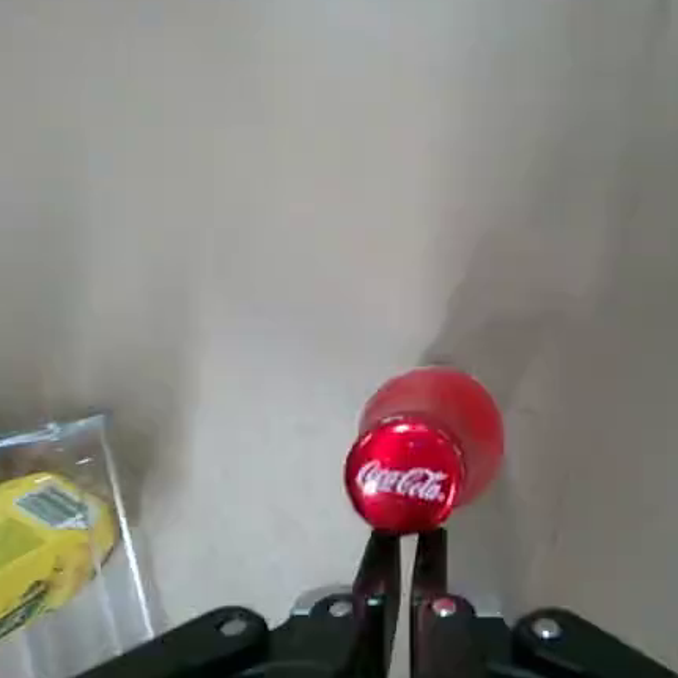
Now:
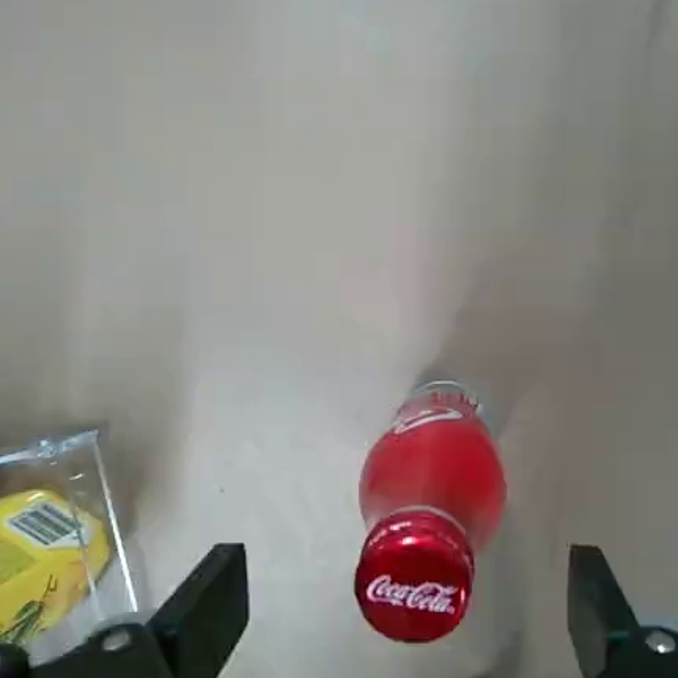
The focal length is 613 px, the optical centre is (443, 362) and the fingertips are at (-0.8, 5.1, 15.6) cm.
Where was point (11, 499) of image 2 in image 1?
[19, 481]
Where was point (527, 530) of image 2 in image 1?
[526, 516]
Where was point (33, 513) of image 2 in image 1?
[41, 495]
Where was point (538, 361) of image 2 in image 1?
[539, 346]
